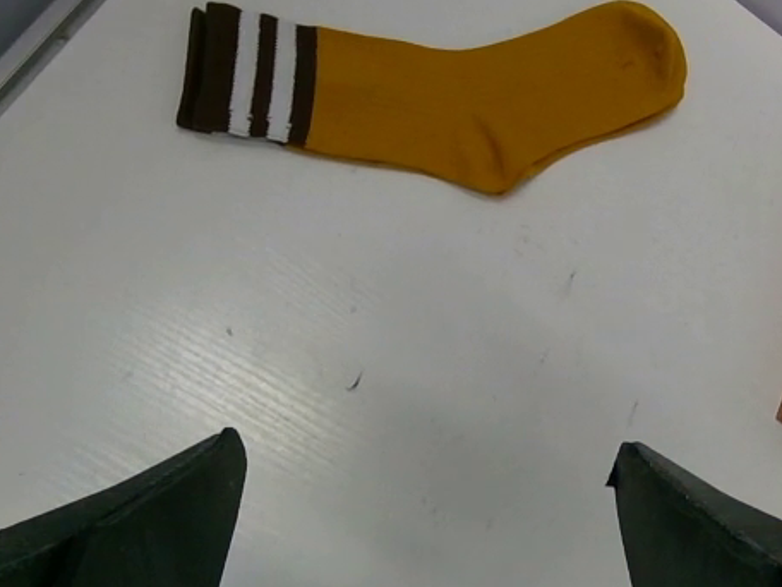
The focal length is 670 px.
Would turning the camera left swing it away from or toward the striped cuff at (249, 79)? Return JSON.
Answer:
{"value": "toward"}
Would taping a card over the left half of the image leave the striped cuff mostly uncovered? Return JSON.
Answer:
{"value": "no"}
